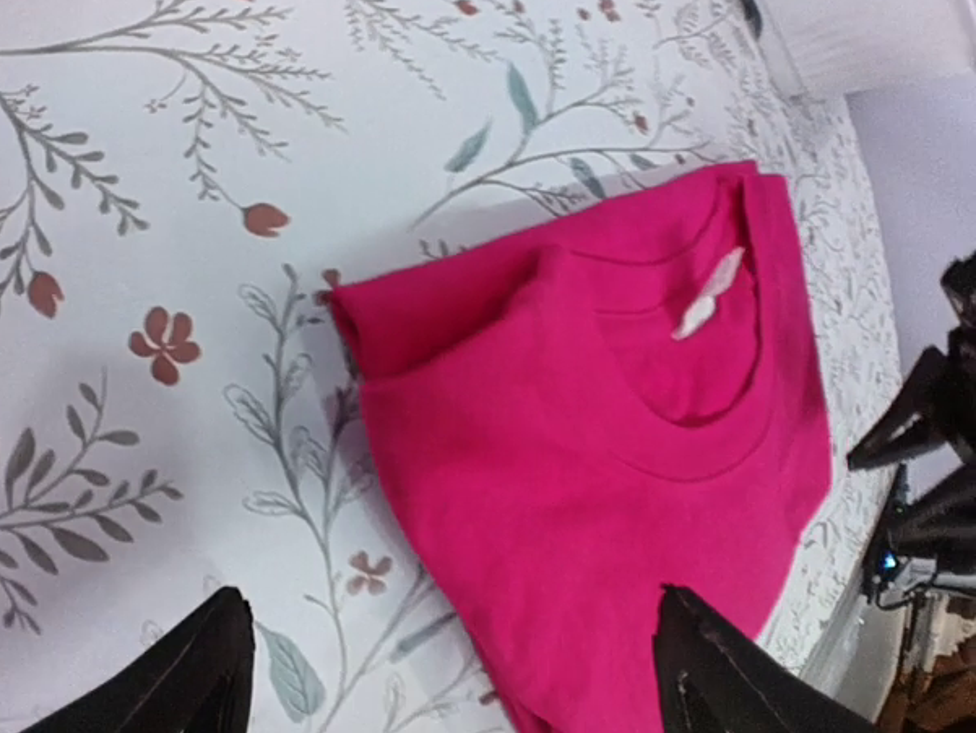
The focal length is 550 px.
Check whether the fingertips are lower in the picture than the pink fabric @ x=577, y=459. yes
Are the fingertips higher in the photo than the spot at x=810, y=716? yes
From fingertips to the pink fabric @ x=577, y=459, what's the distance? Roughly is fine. 3 inches
